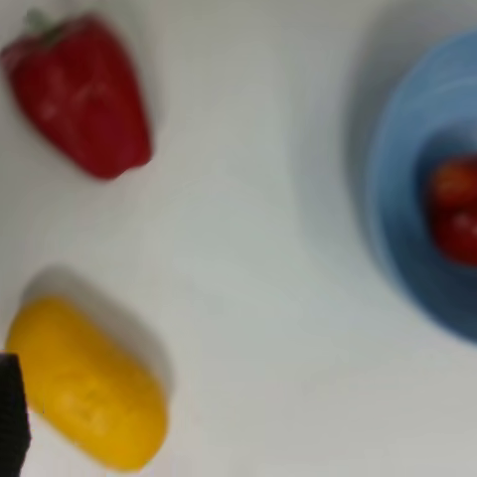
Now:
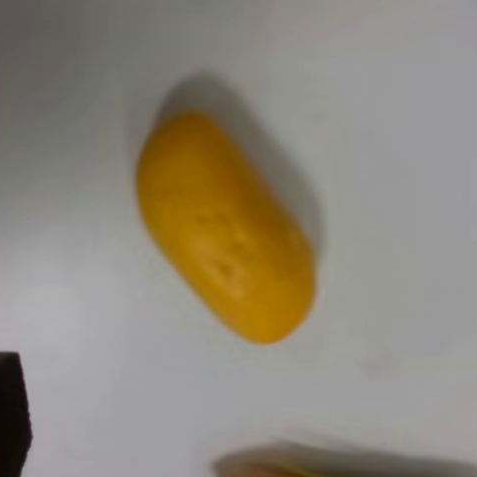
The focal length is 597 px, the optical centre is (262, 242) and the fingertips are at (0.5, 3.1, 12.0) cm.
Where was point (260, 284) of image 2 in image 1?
[116, 419]
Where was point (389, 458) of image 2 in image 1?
out of view
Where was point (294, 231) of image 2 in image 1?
[142, 372]
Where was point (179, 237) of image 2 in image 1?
[45, 395]
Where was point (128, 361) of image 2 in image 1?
out of view
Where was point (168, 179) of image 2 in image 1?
[32, 351]
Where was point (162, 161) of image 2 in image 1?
[26, 338]
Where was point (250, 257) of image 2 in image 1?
[104, 399]
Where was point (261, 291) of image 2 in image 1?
[118, 425]
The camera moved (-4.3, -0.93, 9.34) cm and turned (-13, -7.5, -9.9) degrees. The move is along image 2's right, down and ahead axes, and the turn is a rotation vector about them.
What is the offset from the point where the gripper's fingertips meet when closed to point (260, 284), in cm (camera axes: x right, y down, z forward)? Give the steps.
Match in image 1: (116, 419)
Lens distortion: small
With the camera's turn undone = (116, 419) rotated by (13, 7.5, 9.9) degrees = (185, 257)
Parallax in x = 185 − 260 = -75 px
Pixels from centre = 185 − 262 = -77 px
Depth = (focal length × move right − pixels from centre × move ahead) ÷ parallax = (597 × (-4.3) − (-77) × 9.34) ÷ (-75) = (-2567.1 − (-719.18)) ÷ (-75) = -1847.92 ÷ (-75) = 24.6 cm
Right of the camera = (x − centre x) × depth ÷ focal length = (260 − 262) × 24.6 ÷ 597 = -0.1 cm
Down from the camera = (y − centre y) × depth ÷ focal length = (284 − 242) × 24.6 ÷ 597 = 1.7 cm
Offset = (right, down, depth) − fingertips = (-0.1, 1.7, 24.6) − (0.5, 3.1, 12.0) = (-0.6, -1.4, 12.6) cm
Would closing now pinch that exact spot? no
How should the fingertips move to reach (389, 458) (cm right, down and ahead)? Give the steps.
Match in image 1: out of view, so can't triangulate
Depth ≈ 35.5 cm
Right of the camera ≈ 7.4 cm
Down from the camera ≈ 12.7 cm
Offset = (right, down, depth) − fingertips = (7.4, 12.7, 35.5) − (0.5, 3.1, 12.0) = (6.9, 9.6, 23.5) cm
Would closing now pinch that exact spot? no
